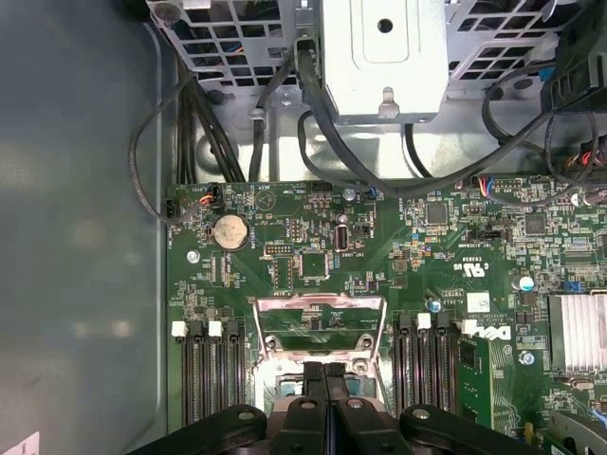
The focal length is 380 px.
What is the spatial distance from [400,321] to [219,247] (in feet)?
0.372

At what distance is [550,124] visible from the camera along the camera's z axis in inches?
8.45

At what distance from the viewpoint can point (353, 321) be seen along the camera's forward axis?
22.1 cm

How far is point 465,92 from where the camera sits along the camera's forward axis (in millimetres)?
243

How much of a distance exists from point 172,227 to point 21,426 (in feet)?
0.426

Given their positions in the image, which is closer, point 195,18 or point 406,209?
point 195,18

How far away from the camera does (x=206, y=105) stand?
23.6cm

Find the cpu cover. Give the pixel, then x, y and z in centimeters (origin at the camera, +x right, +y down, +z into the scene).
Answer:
(318, 303), at (1.0, 4.2, 22.1)

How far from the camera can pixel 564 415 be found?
0.184 metres

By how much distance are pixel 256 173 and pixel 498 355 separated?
18.2 cm

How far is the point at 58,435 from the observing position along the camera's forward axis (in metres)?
0.131

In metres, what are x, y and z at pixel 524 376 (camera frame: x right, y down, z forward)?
(0.130, 0.084, 0.216)

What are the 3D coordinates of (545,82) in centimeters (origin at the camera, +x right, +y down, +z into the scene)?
(11.9, -7.2, 18.0)

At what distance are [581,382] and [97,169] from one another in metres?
0.276

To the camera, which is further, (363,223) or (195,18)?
(363,223)

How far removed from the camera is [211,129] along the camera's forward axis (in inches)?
9.40

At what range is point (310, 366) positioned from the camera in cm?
15.7

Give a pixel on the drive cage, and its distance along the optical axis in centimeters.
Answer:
(379,57), 14.7 centimeters

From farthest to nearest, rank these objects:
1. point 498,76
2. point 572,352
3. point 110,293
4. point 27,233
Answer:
point 498,76, point 572,352, point 110,293, point 27,233
